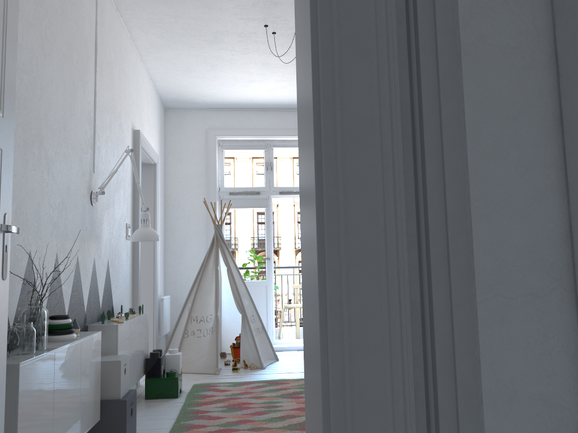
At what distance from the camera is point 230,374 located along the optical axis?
454 centimetres

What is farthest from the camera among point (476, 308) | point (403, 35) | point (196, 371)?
point (196, 371)

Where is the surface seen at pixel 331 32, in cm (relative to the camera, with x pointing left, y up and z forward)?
(-6, 26, 69)

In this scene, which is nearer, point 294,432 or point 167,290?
point 294,432

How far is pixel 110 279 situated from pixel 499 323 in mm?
3252

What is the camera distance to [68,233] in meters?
2.68

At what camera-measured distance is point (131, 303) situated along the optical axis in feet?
13.5

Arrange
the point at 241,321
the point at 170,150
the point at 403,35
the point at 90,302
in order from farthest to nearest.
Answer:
the point at 170,150
the point at 241,321
the point at 90,302
the point at 403,35

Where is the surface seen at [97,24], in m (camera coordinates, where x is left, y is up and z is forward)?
(1.24, 1.28, 3.26)

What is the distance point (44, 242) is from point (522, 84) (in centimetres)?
224

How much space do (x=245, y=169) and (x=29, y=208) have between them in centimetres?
408

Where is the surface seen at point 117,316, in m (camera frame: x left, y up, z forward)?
(1.14, -0.64, 3.34)

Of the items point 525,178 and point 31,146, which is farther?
point 31,146

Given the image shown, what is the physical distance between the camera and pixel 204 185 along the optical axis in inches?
236

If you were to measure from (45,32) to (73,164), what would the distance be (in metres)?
0.70

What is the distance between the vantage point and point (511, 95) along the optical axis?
0.69m

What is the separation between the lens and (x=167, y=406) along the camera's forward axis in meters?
3.50

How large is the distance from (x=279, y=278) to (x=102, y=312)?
25.2 m

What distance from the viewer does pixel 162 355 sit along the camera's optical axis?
3.84m

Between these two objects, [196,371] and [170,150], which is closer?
[196,371]

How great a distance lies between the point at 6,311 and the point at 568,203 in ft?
5.15

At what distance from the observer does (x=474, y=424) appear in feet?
2.12

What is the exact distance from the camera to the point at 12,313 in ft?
6.62
